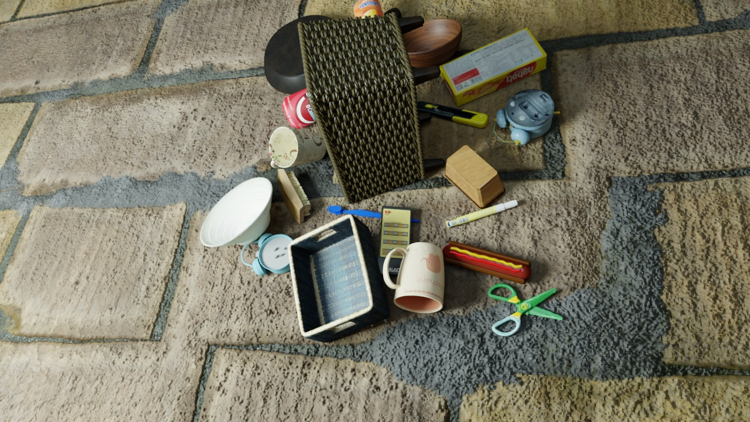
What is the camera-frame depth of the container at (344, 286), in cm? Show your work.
Edge pixels: (320, 226), (349, 334)
True span parallel to the image plane ≈ 19.8 cm
Span in pixels = √((349 − 320)² + (334 − 226)²) = 112 px
Focal length ≈ 540 px
Depth = focal length × true span / span in pixels = 540 × 19.8 / 112 = 95.5 cm
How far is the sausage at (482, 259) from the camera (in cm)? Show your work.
Edge pixels: (443, 249), (531, 273)
True span parallel to the image plane ≈ 15.6 cm
Span in pixels = √((531 − 443)² + (273 − 249)²) = 91 px
Depth = focal length × true span / span in pixels = 540 × 15.6 / 91 = 92.6 cm
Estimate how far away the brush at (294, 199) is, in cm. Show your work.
Edge pixels: (278, 169), (304, 221)
True span parallel to the image plane ≈ 11.8 cm
Span in pixels = √((304 − 278)² + (221 − 169)²) = 58 px
Depth = focal length × true span / span in pixels = 540 × 11.8 / 58 = 109.9 cm
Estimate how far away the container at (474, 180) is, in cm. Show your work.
Edge pixels: (450, 155), (497, 197)
True span parallel to the image plane ≈ 11.6 cm
Span in pixels = √((497 − 450)² + (197 − 155)²) = 63 px
Depth = focal length × true span / span in pixels = 540 × 11.6 / 63 = 99.4 cm
